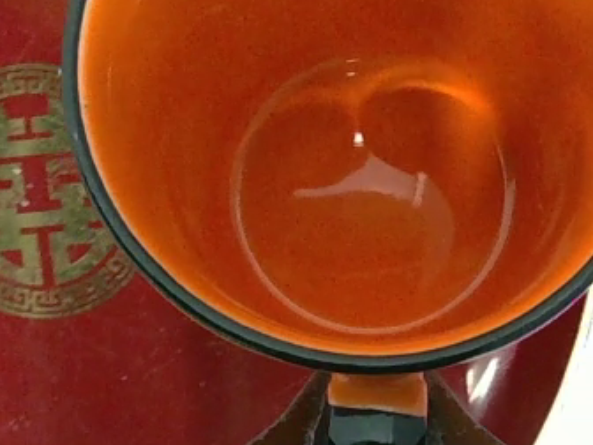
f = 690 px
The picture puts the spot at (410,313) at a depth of 15.4 cm.
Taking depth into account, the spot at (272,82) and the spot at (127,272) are 7.4 cm apart.
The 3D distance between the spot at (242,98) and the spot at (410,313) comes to 5.9 cm.
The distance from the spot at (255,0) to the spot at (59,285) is 10.6 cm.
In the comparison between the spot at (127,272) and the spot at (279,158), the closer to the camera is the spot at (279,158).
